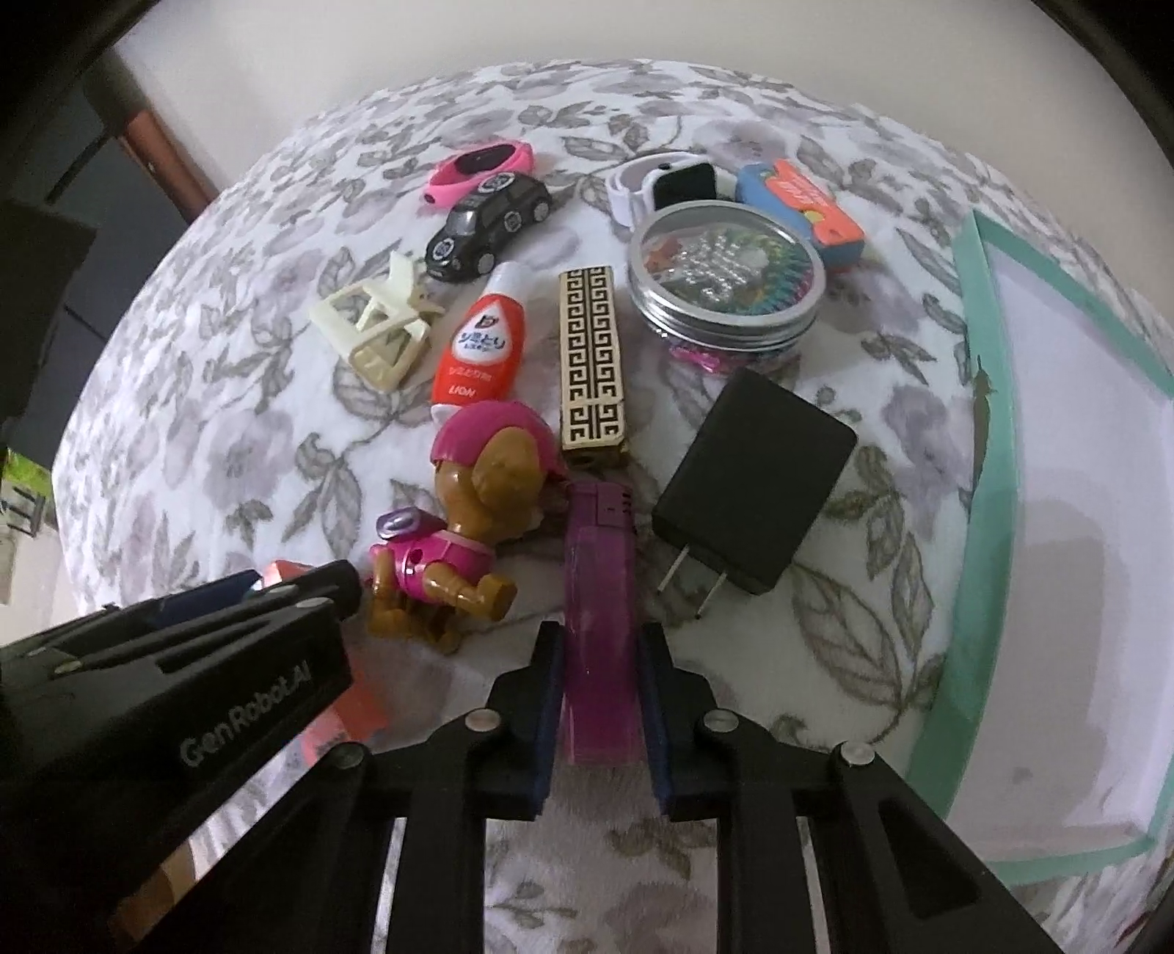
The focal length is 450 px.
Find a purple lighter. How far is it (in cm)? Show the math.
Position in the image: (601, 704)
Endpoints: (566, 623), (635, 621)
Apparent span = sqrt((635 - 566)**2 + (623 - 621)**2) = 69 px
Real span ~ 1.8 cm
Depth = focal length * real span / apparent span = 450 * 1.8 / 69 = 11.7 cm
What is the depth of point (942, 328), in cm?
14.8
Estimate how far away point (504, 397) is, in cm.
15.0
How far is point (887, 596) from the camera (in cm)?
12.3
